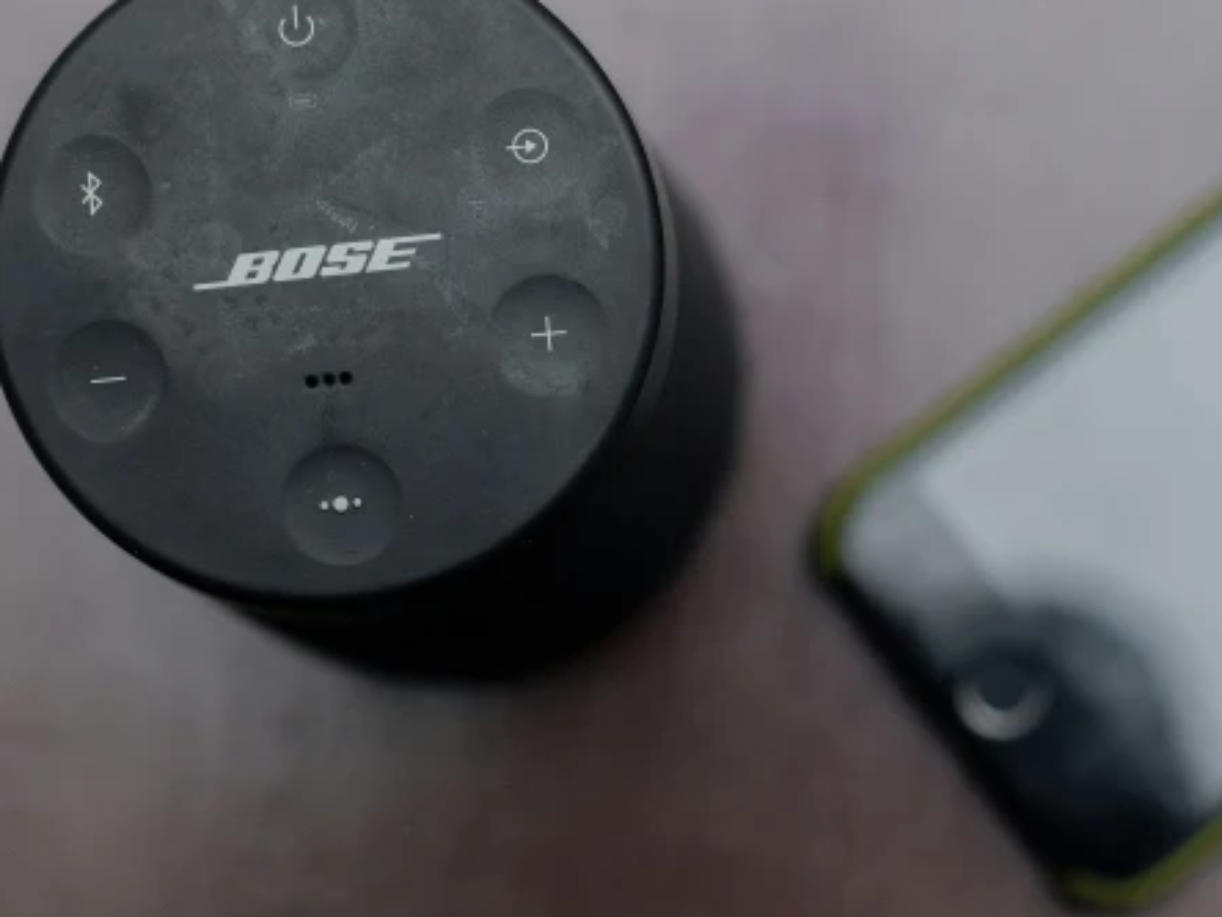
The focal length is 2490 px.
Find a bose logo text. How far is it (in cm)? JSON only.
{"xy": [320, 262], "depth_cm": 26.2}
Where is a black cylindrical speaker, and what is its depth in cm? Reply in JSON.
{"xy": [364, 307], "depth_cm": 26.3}
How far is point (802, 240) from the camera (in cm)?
32.7
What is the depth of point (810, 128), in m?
0.33
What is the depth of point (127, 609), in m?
0.32
